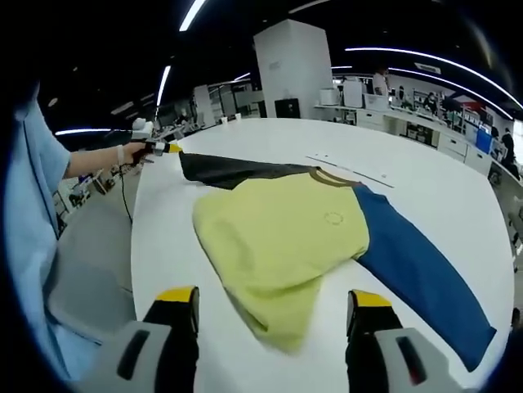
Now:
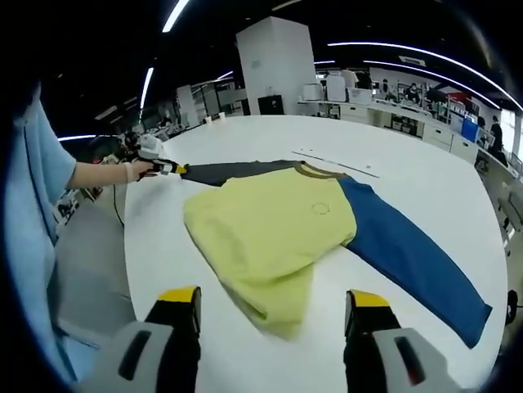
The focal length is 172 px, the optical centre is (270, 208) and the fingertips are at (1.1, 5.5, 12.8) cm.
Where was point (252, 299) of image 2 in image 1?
[255, 309]
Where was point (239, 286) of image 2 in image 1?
[243, 294]
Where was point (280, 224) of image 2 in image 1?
[291, 232]
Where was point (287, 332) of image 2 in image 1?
[288, 345]
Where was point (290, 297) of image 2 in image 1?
[294, 310]
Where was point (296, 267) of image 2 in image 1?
[303, 278]
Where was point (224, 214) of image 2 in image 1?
[234, 218]
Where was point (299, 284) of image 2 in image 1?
[305, 297]
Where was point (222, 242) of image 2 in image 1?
[229, 247]
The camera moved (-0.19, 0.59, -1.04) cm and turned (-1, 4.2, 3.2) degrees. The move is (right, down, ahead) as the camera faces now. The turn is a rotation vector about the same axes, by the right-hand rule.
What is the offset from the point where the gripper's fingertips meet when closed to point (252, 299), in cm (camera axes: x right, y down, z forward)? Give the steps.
In image 1: (255, 309)
Lens distortion: too large to triangulate
Depth by eye ≈ 17.3 cm
Right of the camera ≈ -1.9 cm
Down from the camera ≈ 10.1 cm
Offset = (right, down, depth) - fingertips = (-1.9, 10.1, 17.3) - (1.1, 5.5, 12.8) = (-3.0, 4.6, 4.5) cm
Between the fingers? no
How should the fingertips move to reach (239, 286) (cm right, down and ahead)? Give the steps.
In image 1: (243, 294)
Lens distortion: small
With the camera's turn undone = (243, 294) rotated by (1, -4.2, -3.2) degrees = (235, 293)
Parallax in y = 293 - 286 = 7 px, too small to triangulate
Depth by eye ≈ 19.6 cm
Right of the camera ≈ -3.8 cm
Down from the camera ≈ 9.5 cm
Offset = (right, down, depth) - fingertips = (-3.8, 9.5, 19.6) - (1.1, 5.5, 12.8) = (-4.9, 4.0, 6.8) cm
Between the fingers? no
